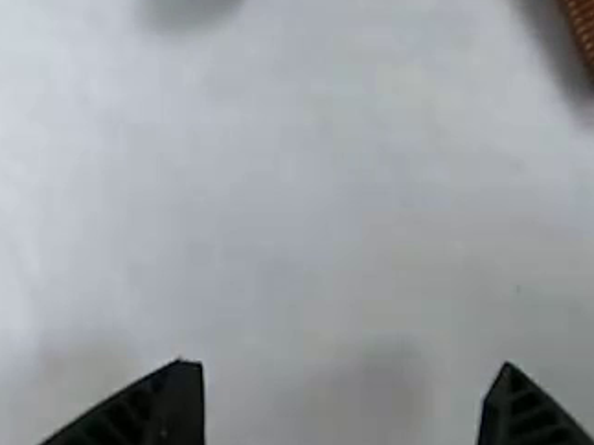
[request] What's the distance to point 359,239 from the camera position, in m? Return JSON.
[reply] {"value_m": 0.143}
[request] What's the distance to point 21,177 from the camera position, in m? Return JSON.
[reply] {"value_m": 0.144}
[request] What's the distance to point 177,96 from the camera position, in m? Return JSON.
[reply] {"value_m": 0.146}
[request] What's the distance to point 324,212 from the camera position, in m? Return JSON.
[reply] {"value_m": 0.143}
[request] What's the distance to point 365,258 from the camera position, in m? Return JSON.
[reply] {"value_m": 0.142}
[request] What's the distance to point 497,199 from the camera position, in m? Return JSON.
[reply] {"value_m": 0.144}
